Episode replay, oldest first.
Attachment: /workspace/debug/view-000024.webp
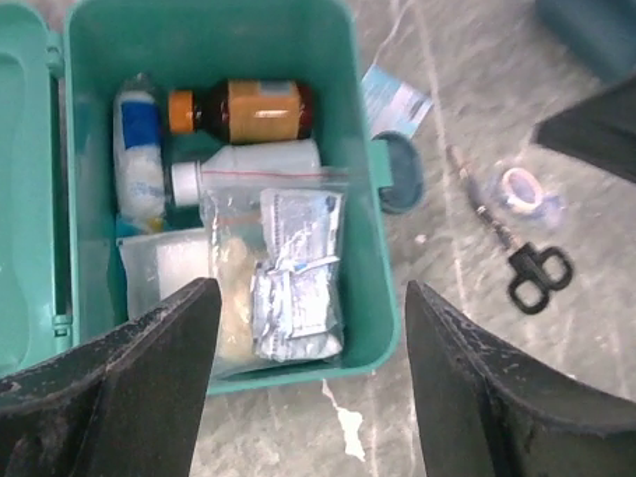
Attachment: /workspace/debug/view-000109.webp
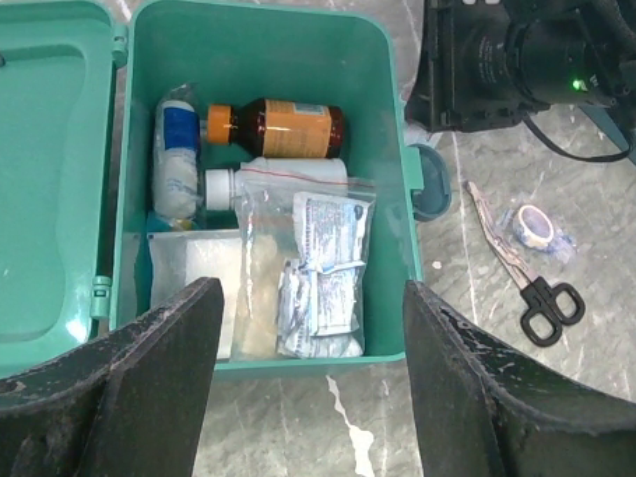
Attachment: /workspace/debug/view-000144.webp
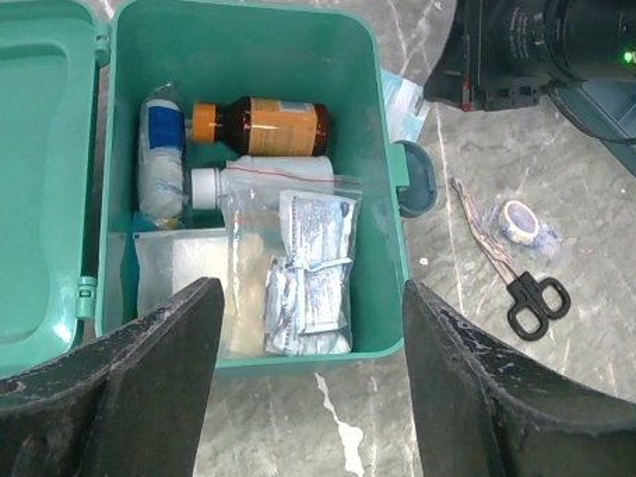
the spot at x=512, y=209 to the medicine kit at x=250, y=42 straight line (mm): 253
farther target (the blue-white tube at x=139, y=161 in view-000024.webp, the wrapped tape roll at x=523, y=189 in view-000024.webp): wrapped tape roll
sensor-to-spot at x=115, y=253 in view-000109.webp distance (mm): 262
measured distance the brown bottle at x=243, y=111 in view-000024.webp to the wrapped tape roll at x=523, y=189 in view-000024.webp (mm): 225
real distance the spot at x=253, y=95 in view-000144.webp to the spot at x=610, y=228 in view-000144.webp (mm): 338
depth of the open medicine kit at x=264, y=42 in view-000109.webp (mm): 359
